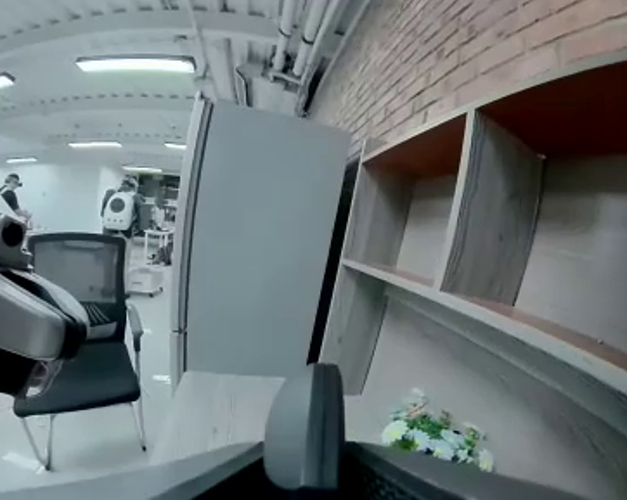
Please report the distance between the lens and the spot at (484, 180). Give it in millimeters. Leave out the unit.
261
Estimate the camera's range to the spot at (307, 358). Give it in millimeters. Leave out the unit.
1025
What's the camera depth reading for the spot at (269, 333)? Give it in millimeters. Leave out the unit.
947
What's the range from the camera to the spot at (525, 182)? Give it in millimeters. Leave out the unit.
277
